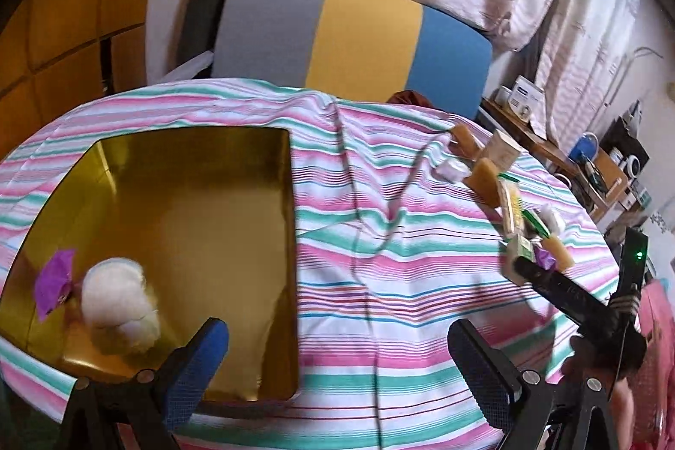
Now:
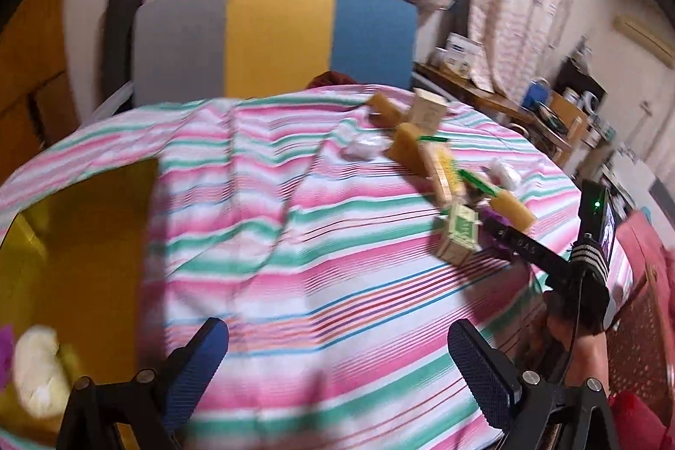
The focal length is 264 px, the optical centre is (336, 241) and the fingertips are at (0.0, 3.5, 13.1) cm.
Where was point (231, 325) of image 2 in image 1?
[360, 292]
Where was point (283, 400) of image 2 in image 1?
[392, 362]
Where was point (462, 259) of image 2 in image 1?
[520, 280]
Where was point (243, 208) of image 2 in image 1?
[361, 198]
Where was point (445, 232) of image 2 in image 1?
[509, 256]
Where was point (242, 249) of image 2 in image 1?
[362, 232]
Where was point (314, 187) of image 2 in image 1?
[416, 194]
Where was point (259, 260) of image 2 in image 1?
[376, 244]
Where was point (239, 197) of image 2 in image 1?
[356, 187]
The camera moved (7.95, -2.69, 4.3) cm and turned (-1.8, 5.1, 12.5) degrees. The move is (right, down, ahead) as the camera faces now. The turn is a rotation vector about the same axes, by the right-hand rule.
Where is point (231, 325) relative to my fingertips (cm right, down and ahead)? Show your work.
Same point in image 1: (360, 292)
Lens distortion: too large to triangulate
Depth by eye ≈ 17.0 cm
Right of the camera ≈ -7.5 cm
Down from the camera ≈ 5.9 cm
Offset = (right, down, depth) − fingertips = (-7.5, 5.9, 17.0) − (0.0, 3.5, 13.1) = (-7.5, 2.4, 3.9) cm
Would closing now pinch that exact spot? no
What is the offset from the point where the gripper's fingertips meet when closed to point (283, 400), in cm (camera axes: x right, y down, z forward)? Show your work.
Same point in image 1: (392, 362)
Lens distortion: too large to triangulate
Depth by eye ≈ 14.7 cm
Right of the camera ≈ -3.5 cm
Down from the camera ≈ 10.3 cm
Offset = (right, down, depth) − fingertips = (-3.5, 10.3, 14.7) − (0.0, 3.5, 13.1) = (-3.5, 6.8, 1.6) cm
Would closing now pinch that exact spot? no
